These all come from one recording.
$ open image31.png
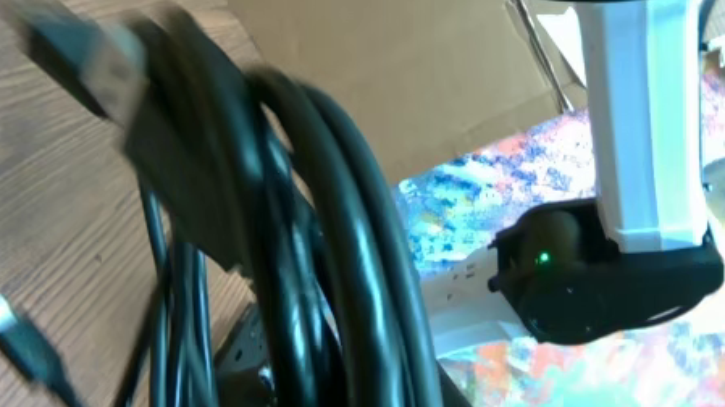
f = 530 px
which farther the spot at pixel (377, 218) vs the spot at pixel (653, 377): The spot at pixel (653, 377)
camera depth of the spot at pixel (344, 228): 8.0 centimetres
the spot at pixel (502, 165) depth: 96.7 centimetres
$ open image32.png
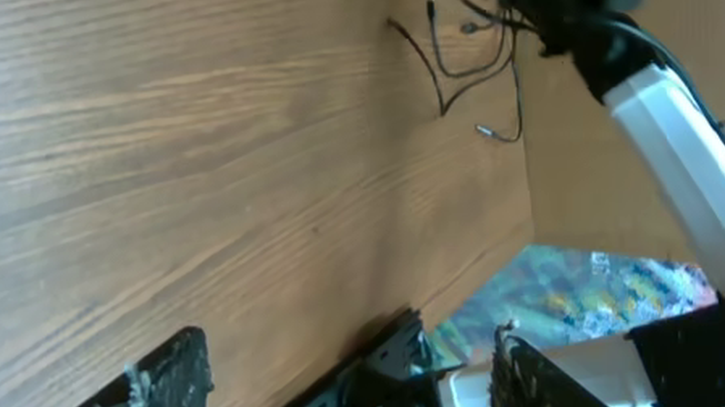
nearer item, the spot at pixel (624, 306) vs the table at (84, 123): The table at (84, 123)
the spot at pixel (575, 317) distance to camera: 106.7 centimetres
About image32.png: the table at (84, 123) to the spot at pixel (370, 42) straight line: 36.6 centimetres
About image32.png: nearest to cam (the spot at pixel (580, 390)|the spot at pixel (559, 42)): The spot at pixel (580, 390)
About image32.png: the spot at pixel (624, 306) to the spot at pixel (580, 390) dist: 103.9 centimetres
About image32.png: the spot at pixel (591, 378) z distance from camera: 41.9 centimetres
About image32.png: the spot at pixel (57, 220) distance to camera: 41.0 centimetres
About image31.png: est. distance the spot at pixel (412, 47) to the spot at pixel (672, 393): 88.8 centimetres
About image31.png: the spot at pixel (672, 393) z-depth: 110.5 centimetres
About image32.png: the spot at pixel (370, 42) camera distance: 66.0 centimetres
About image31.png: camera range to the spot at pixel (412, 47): 88.8 centimetres
